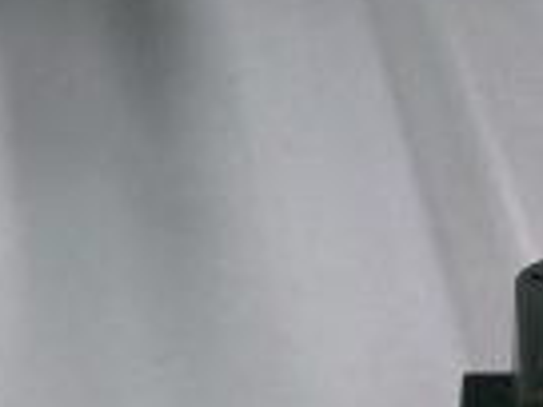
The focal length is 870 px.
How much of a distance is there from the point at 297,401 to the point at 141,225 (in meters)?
0.056

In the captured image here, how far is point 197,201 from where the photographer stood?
0.201m

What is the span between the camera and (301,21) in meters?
0.215

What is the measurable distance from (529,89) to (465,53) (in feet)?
0.059

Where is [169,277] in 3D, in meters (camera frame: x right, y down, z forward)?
(-0.020, 0.016, 0.195)

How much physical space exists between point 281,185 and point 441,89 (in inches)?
1.62

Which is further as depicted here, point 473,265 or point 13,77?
point 13,77

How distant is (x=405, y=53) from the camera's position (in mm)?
201

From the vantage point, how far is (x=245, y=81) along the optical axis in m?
0.212

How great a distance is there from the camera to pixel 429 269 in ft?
0.576

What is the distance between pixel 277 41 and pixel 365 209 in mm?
51

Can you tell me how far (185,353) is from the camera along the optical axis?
7.32 inches

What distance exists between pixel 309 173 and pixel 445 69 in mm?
39

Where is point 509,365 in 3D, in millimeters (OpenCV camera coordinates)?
(45, 31, 161)

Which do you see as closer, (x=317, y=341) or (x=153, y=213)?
(x=317, y=341)

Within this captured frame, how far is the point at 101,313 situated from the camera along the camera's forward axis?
0.646ft

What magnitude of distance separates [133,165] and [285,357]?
2.39 inches

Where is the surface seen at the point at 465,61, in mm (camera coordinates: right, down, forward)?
(43, -32, 195)

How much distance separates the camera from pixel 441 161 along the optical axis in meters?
0.185

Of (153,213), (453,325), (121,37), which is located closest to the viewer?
(453,325)

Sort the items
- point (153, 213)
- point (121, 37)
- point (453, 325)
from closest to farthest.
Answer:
1. point (453, 325)
2. point (153, 213)
3. point (121, 37)

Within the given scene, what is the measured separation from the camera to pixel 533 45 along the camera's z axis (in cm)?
19.1
